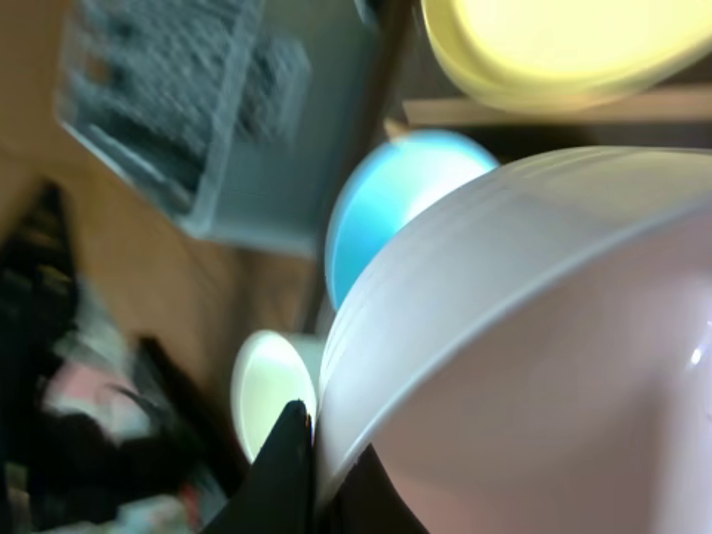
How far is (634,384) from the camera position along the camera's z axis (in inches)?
5.42

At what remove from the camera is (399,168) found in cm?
25.8

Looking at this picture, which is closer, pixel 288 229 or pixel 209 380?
pixel 288 229

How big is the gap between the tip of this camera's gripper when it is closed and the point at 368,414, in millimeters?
32

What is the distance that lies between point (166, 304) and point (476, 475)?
1.632ft

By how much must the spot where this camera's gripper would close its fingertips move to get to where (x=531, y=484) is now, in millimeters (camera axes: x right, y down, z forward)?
(58, 26, 45)

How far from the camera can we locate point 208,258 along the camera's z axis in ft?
1.61

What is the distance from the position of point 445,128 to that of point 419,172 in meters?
0.04

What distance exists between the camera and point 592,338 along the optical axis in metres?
0.14

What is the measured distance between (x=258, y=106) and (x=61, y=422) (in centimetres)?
28.9

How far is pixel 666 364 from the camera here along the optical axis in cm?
13.5

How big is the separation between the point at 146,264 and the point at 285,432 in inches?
23.94

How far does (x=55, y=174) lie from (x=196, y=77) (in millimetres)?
448

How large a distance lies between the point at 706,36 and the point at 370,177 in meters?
0.15

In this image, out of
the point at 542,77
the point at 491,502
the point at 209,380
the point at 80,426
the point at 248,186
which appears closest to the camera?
the point at 491,502

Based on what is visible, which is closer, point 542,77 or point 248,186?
point 542,77

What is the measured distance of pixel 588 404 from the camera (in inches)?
5.49

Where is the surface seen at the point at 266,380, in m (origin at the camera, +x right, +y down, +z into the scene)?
(-0.052, 0.064, 0.270)

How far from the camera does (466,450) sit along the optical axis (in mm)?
135

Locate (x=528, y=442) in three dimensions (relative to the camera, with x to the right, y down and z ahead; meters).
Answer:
(0.048, 0.049, 0.140)

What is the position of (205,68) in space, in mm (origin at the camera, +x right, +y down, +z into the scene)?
(-152, -199, 469)

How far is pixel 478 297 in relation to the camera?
0.224 feet

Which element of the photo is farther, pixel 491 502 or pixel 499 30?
pixel 499 30

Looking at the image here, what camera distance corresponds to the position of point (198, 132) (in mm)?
479

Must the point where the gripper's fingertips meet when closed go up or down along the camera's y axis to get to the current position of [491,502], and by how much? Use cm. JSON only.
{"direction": "down", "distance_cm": 3.0}

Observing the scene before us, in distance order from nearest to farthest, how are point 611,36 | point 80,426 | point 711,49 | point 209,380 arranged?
point 711,49 < point 611,36 < point 80,426 < point 209,380

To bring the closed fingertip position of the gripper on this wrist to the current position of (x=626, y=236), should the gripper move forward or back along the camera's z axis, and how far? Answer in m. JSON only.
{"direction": "back", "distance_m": 0.034}
